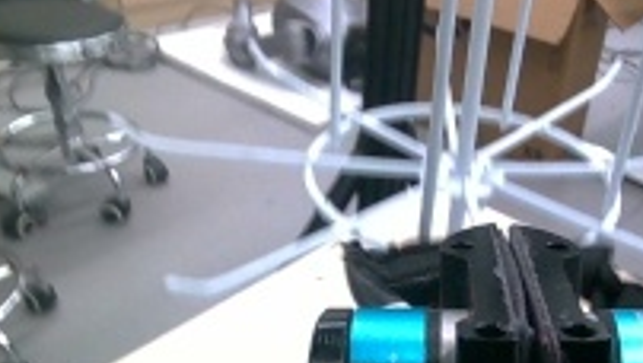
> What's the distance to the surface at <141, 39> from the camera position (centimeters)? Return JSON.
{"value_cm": 265.6}
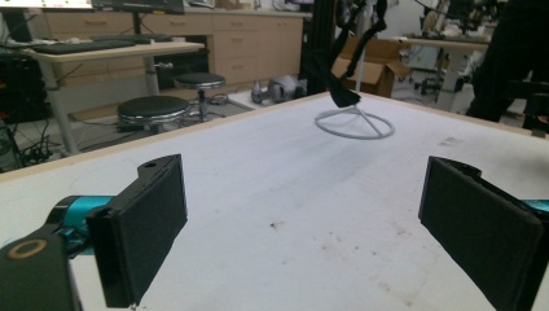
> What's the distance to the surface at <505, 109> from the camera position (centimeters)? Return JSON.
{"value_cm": 119.2}
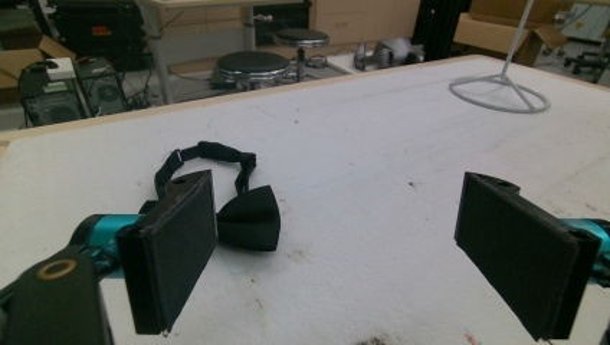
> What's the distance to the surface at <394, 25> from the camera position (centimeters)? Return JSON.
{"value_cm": 327.5}
